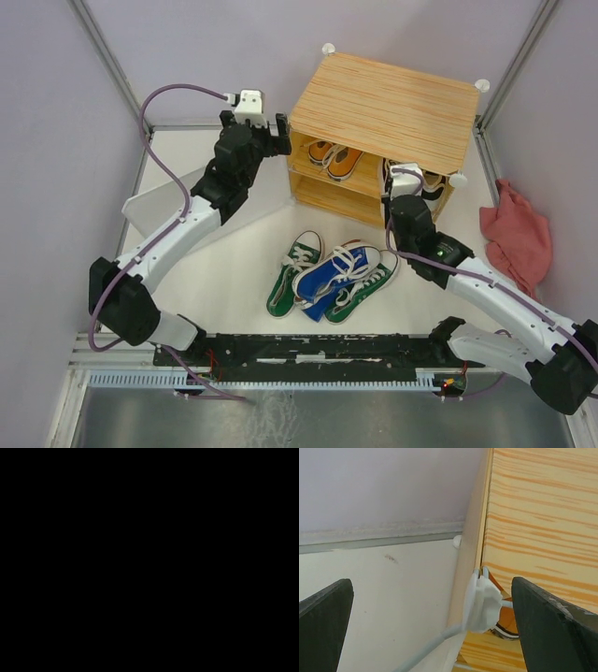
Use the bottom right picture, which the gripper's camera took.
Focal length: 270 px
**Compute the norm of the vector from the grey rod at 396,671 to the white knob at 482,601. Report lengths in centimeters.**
Looks like 32.5 centimeters.

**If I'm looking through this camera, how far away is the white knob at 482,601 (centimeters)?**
15.8 centimeters, roughly.

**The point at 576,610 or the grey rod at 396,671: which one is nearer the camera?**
The point at 576,610 is closer.

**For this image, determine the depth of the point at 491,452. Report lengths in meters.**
Roughly 0.272 meters from the viewpoint.

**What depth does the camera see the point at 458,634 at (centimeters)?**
Estimated at 19.3 centimeters.

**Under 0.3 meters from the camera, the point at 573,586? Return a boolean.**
true

